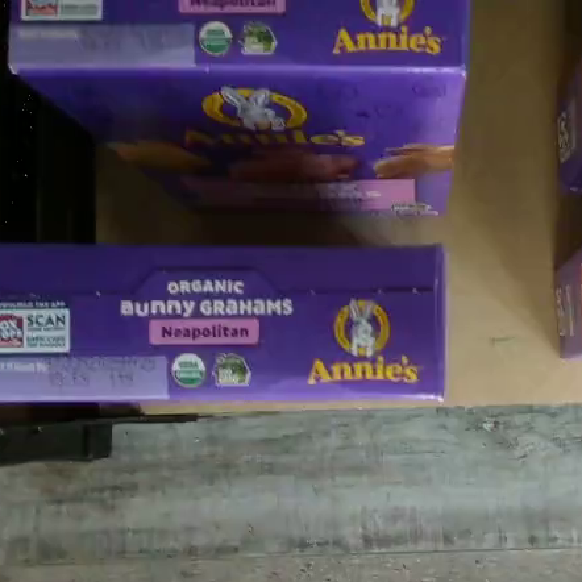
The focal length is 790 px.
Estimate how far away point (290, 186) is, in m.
0.357
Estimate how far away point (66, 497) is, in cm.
50.5
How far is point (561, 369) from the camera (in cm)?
42.1
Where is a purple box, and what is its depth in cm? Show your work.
Pixel: (84, 323)
Edge pixels: (210, 248), (210, 400)
Apparent size = 400 - 248 = 152 px
True size ~ 4.4 cm
Depth = focal length * true size / apparent size = 790 * 4.4 / 152 = 22.9 cm
